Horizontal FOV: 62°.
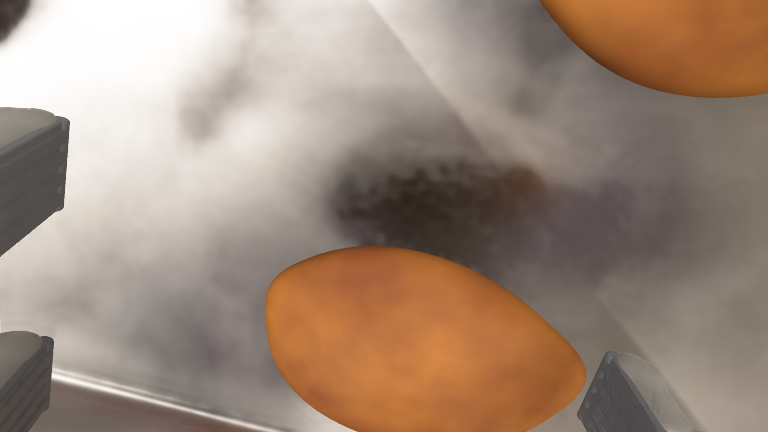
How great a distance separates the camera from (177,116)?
21.5cm

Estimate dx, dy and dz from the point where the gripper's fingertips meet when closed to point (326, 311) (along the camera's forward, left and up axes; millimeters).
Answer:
(29, 6, 0)

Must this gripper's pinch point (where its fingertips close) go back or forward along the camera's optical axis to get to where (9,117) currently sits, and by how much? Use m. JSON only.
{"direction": "back", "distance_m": 0.033}

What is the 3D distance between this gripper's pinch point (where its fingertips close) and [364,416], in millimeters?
45

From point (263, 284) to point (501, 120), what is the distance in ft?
0.355

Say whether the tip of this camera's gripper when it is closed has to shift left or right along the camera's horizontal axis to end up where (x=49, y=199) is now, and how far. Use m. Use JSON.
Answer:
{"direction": "left", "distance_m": 0.057}

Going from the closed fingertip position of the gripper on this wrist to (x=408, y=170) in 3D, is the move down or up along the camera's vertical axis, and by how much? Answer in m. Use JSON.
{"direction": "up", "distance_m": 0.043}

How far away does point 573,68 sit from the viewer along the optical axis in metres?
0.210

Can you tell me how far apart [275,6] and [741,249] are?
0.191m

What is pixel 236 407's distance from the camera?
27.2 centimetres

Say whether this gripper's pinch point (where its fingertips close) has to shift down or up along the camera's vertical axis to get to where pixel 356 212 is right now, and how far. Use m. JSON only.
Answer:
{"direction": "up", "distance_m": 0.028}

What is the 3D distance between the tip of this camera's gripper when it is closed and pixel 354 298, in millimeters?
27

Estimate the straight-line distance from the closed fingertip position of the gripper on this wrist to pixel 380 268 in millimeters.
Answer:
31

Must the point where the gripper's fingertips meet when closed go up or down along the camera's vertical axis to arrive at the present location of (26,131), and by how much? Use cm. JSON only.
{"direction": "up", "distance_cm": 4.3}

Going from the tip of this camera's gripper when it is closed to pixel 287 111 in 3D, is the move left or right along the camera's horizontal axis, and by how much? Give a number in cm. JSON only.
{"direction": "left", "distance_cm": 2.2}

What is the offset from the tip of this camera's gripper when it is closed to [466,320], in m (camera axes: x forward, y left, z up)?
(0.025, -0.033, -0.002)

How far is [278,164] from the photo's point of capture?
223mm

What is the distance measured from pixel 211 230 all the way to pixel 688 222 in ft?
0.579

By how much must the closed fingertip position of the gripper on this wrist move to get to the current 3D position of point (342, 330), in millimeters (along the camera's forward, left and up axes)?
(28, 1, -5)

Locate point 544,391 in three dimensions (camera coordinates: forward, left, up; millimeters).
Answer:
(183, -46, -51)
